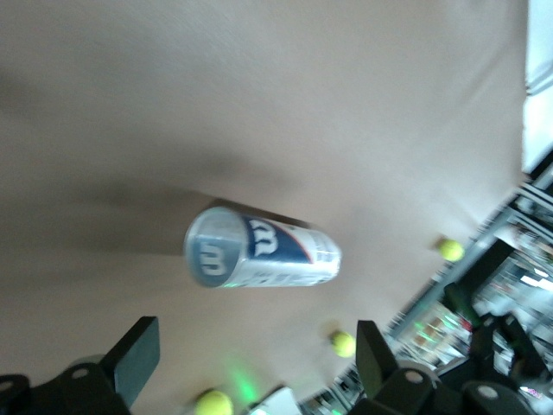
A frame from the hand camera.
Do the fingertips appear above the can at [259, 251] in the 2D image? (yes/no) No.
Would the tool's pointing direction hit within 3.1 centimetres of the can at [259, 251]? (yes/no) Yes.
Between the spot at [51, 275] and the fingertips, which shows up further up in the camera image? The spot at [51, 275].
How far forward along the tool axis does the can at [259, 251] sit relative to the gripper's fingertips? 13 centimetres.
